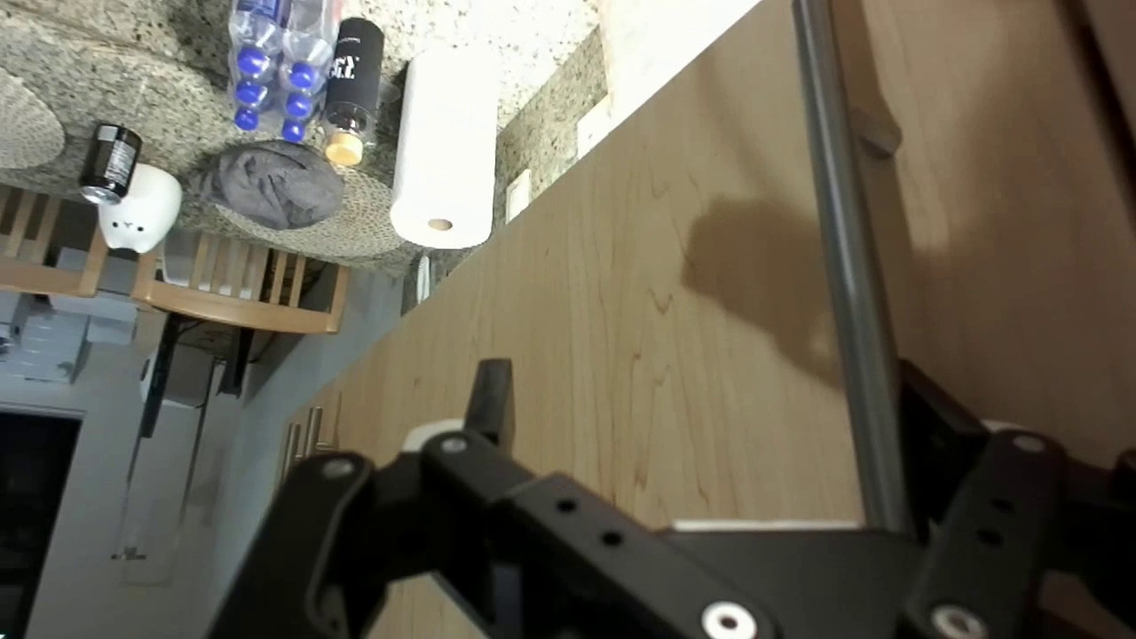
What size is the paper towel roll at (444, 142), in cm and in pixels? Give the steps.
Physical span ~ 32.9 cm
Edges: (439, 248), (450, 47)
Span in the image = sqrt((450 - 439)**2 + (248 - 47)**2) = 201 px
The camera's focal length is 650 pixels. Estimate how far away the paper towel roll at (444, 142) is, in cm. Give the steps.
Distance from the camera = focal length * physical span / span in the image = 650 * 32.9 / 201 = 106.4 cm
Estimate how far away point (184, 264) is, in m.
1.614
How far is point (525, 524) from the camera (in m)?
0.088
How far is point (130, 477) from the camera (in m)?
3.686
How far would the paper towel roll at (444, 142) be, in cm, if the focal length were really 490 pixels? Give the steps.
Distance from the camera = focal length * physical span / span in the image = 490 * 32.9 / 201 = 80.2 cm
